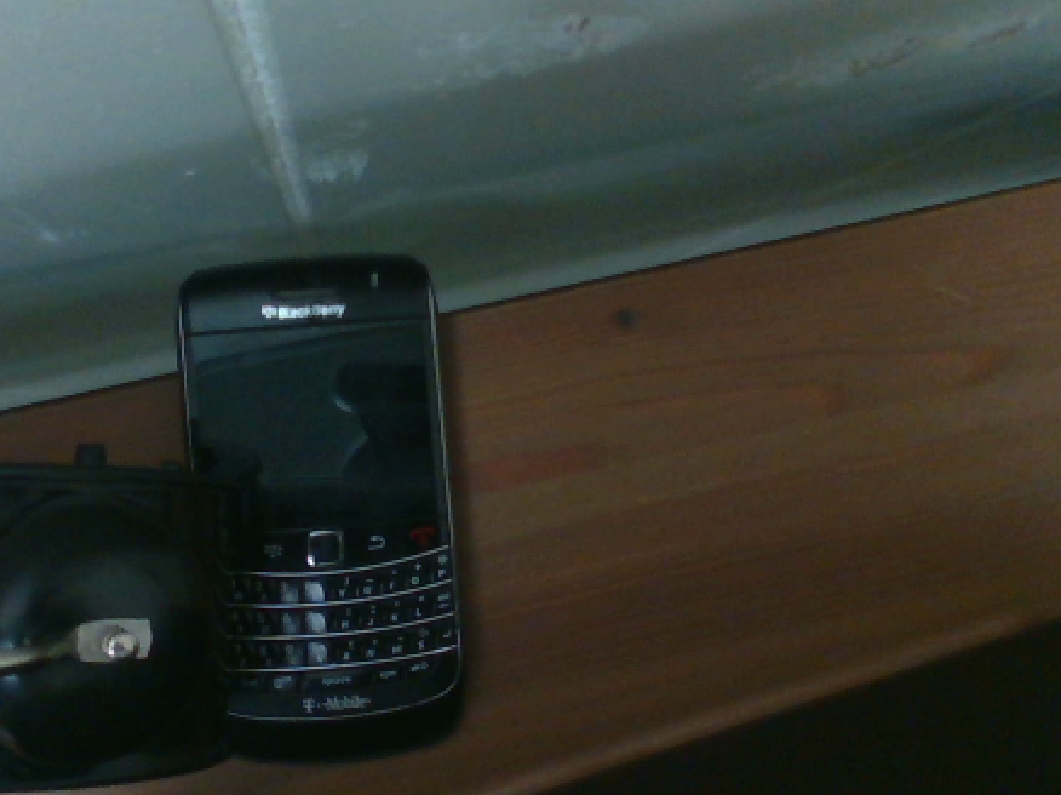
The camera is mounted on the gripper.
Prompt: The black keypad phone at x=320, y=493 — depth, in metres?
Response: About 0.333 metres.

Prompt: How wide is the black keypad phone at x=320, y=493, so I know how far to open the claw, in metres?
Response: About 0.047 metres.

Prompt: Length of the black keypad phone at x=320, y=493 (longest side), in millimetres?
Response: About 104 millimetres.

